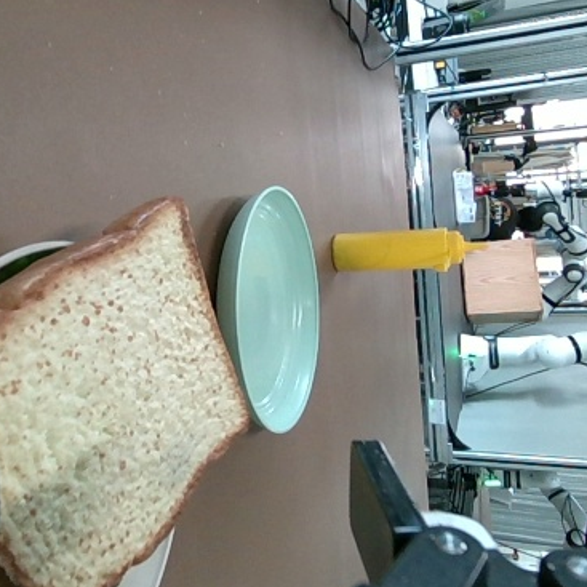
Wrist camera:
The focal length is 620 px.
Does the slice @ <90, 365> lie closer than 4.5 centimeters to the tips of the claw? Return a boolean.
False

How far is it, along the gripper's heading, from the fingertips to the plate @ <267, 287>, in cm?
37.9 centimeters.

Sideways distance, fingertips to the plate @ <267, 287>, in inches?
Right by 2.2 inches.

